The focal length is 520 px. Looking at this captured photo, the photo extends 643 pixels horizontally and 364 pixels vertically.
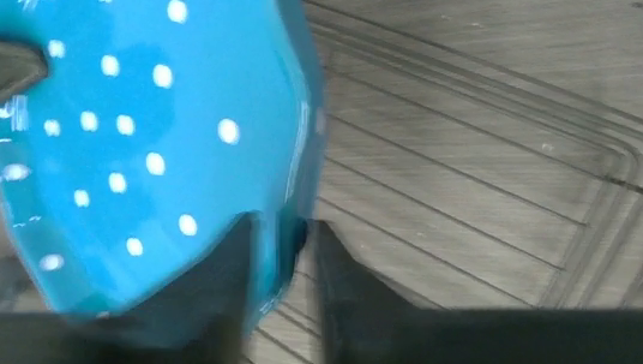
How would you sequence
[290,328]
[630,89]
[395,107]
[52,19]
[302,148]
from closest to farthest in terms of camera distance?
1. [302,148]
2. [52,19]
3. [630,89]
4. [395,107]
5. [290,328]

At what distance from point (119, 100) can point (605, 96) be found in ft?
0.918

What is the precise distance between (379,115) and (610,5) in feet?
0.514

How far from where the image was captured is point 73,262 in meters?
0.236

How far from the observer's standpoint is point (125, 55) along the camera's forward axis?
0.197 meters

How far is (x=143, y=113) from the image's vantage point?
0.197 metres

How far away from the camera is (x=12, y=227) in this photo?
9.47 inches

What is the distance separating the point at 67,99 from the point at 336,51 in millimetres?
218

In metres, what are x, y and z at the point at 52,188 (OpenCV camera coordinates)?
(-0.129, 0.003, 0.240)

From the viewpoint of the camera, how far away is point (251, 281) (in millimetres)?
123

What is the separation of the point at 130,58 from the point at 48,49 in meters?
0.053

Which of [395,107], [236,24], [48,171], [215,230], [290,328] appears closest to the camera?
[236,24]

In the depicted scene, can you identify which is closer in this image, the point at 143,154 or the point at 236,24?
the point at 236,24

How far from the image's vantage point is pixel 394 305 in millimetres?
83

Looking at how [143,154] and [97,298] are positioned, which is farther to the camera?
[97,298]

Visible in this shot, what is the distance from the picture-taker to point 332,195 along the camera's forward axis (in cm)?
40.6

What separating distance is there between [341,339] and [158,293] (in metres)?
0.032

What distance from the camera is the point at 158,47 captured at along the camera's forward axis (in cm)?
18.5

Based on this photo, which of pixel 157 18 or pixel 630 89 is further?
pixel 630 89

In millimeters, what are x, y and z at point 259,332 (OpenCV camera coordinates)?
(-54, 131, 453)

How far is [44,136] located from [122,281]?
7.9 centimetres

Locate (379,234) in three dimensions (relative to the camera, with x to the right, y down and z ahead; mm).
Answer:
(43, 39, 394)

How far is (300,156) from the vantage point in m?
0.129
